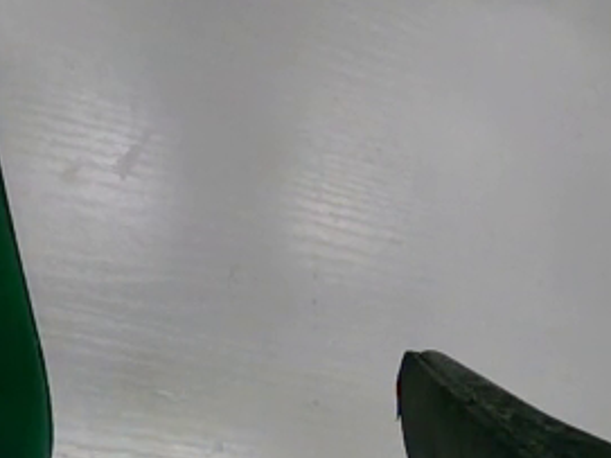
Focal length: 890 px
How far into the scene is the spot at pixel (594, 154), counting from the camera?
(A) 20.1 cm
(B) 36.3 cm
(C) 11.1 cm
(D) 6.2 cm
B
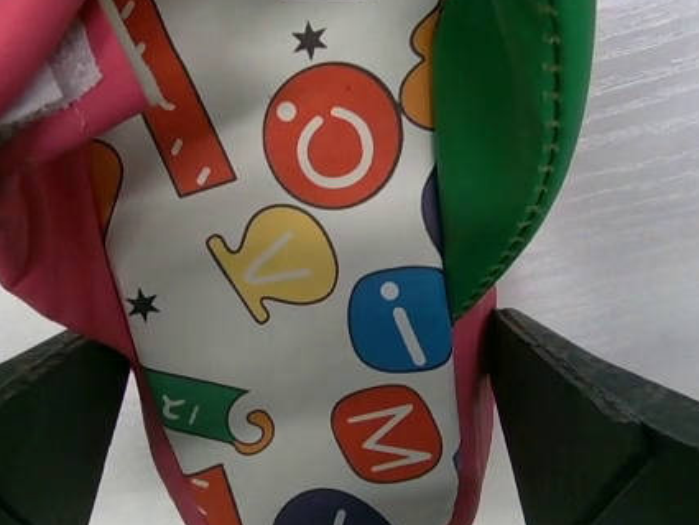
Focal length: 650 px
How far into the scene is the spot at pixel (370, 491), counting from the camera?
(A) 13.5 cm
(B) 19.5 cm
A
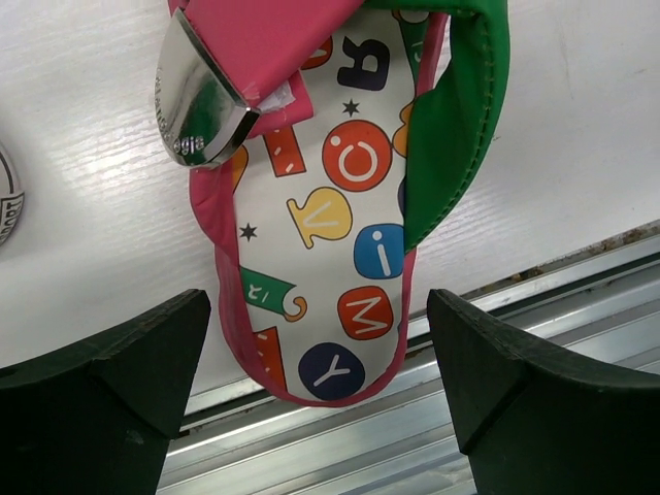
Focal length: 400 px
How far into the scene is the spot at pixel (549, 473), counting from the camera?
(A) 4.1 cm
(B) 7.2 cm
B
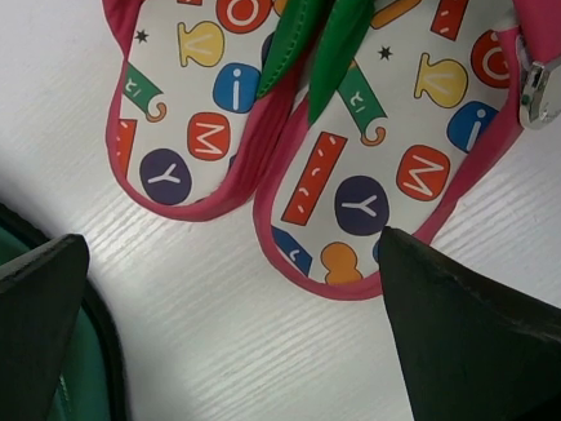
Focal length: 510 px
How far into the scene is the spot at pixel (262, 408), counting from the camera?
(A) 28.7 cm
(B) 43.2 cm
A
